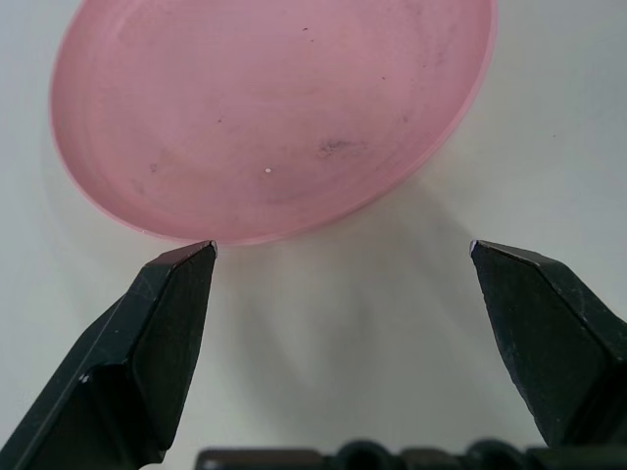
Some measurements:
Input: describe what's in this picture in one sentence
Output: an open black gripper is over a white surface with a round pink plate that has a few small specks and marks on it.
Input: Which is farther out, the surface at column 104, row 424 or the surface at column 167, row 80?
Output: the surface at column 167, row 80
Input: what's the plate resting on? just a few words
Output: a plain white surface
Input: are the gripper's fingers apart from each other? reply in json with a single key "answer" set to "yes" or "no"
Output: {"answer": "yes"}
